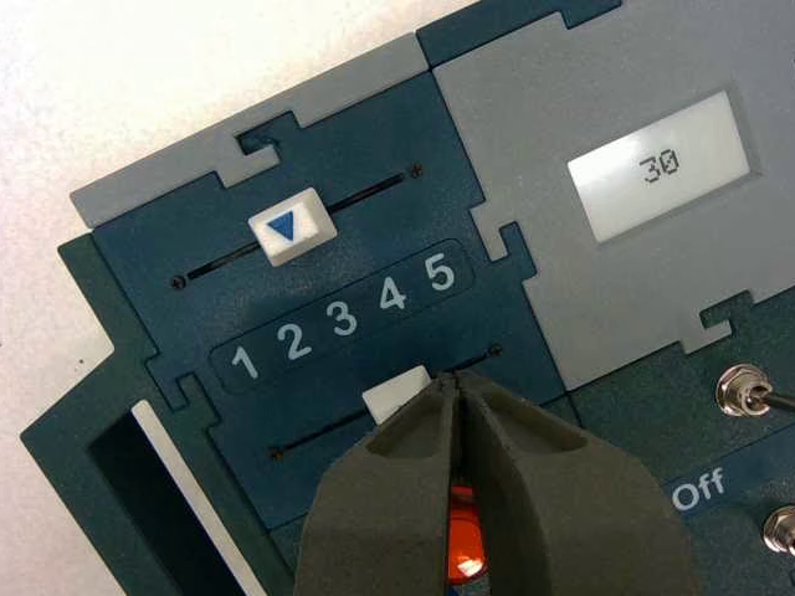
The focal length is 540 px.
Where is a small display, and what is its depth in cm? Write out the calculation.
Location: (680, 158)
Edges: (582, 203), (738, 132)
Size in the image = sqrt((738 - 582)**2 + (203 - 132)**2) = 171 px
True size ~ 4.9 cm
Depth = focal length * true size / size in the image = 540 * 4.9 / 171 = 15.5 cm
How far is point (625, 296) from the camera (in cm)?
15.7
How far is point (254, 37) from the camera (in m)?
0.151
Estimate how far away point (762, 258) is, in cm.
15.8
